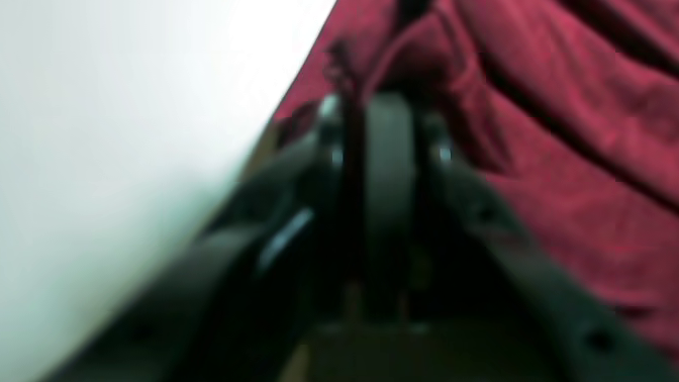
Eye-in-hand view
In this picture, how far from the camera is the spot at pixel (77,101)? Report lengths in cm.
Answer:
19.0 centimetres or so.
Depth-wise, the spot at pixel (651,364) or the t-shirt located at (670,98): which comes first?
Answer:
The spot at pixel (651,364), it seems.
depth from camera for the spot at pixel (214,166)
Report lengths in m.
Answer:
Roughly 0.202 metres.
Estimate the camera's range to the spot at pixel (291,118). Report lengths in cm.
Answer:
Around 21.3 centimetres.
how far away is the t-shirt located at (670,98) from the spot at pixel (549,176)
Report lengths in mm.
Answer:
Just about 96 millimetres.
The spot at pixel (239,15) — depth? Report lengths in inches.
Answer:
About 8.4 inches from the camera.
